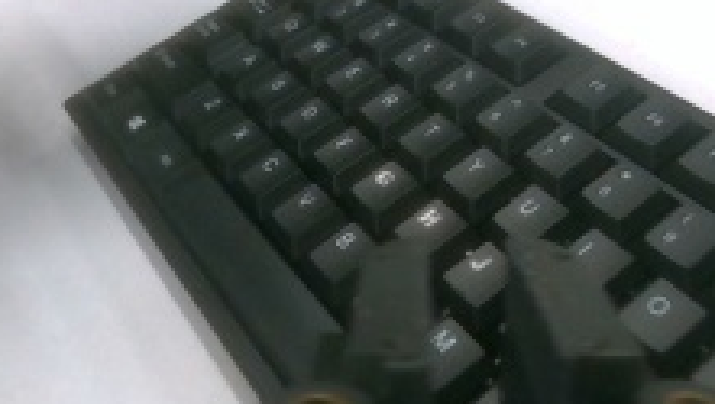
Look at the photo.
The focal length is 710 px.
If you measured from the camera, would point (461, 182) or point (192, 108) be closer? point (461, 182)
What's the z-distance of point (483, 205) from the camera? 0.169 metres
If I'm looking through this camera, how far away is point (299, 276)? 0.177 metres
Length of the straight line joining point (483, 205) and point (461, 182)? 0.008 metres
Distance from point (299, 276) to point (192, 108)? 0.074 metres
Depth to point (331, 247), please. 0.170 metres
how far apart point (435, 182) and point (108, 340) 0.098 metres
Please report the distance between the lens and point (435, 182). 0.181 metres
